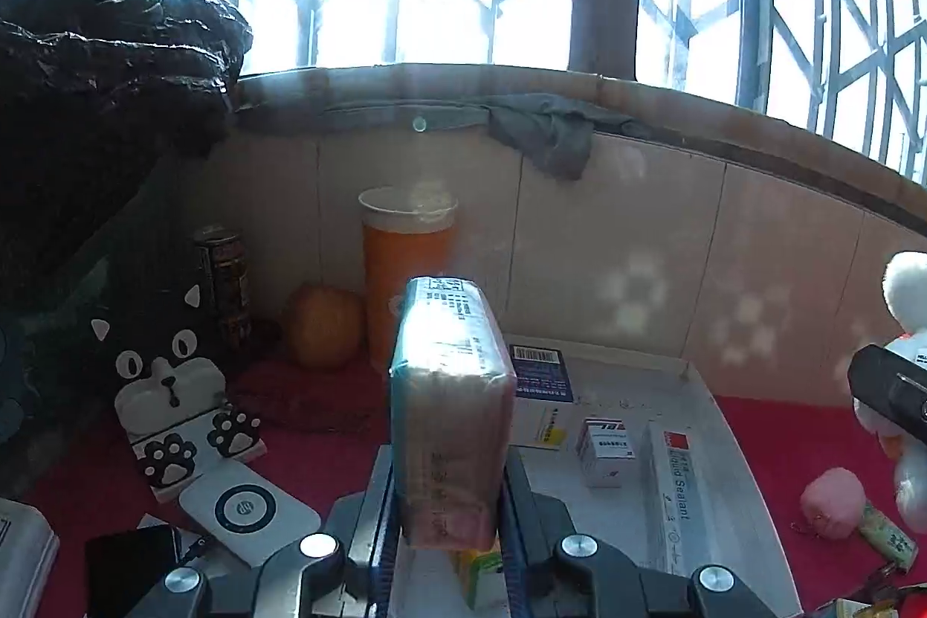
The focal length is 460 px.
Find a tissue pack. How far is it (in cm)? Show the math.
Pixel: (451, 374)
Edge pixels: (391, 414), (511, 414)
Size in the image = 511 - 391 = 120 px
True size ~ 2.4 cm
Distance = focal length * true size / size in the image = 460 * 2.4 / 120 = 9.2 cm
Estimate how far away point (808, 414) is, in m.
0.422
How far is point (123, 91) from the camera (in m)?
0.197
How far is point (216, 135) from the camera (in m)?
0.392
